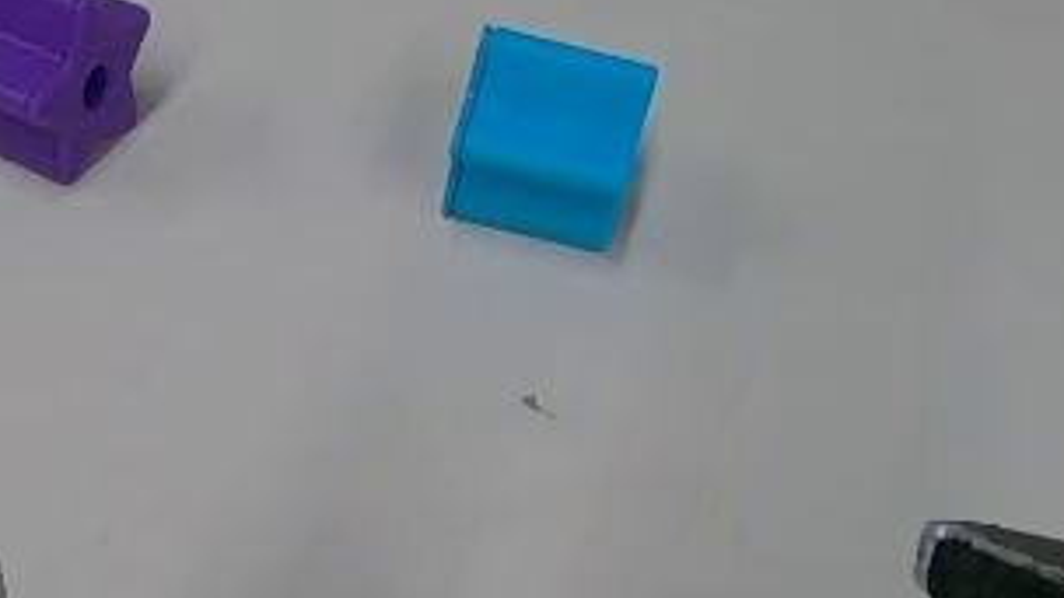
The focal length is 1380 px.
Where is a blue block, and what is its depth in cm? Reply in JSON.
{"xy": [554, 131], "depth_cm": 21.5}
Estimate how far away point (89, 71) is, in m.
0.228
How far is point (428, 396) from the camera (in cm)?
20.7
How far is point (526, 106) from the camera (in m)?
0.215
